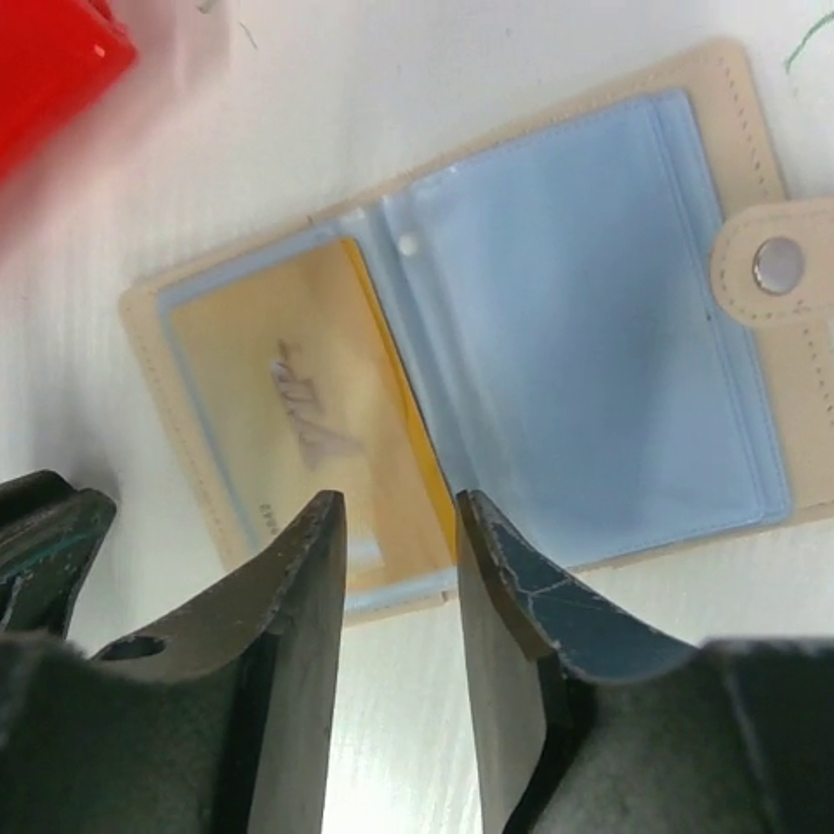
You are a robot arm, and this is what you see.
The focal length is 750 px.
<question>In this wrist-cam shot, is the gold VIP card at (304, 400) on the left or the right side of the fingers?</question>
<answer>Left, no doubt.</answer>
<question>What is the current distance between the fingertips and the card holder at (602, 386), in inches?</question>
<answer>Around 2.3 inches, I'd say.</answer>
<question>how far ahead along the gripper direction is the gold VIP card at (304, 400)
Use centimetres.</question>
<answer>Still 4.5 centimetres.</answer>
